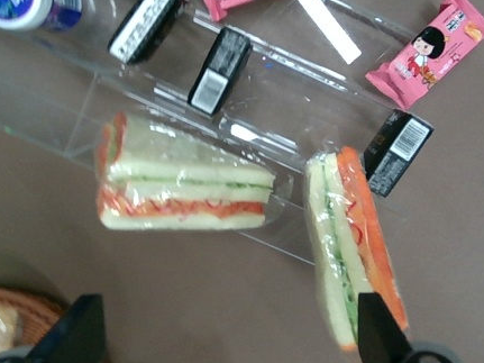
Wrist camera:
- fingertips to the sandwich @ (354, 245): 0.176 meters.
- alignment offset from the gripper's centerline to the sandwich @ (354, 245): 0.075 meters to the right; 0.037 meters down.
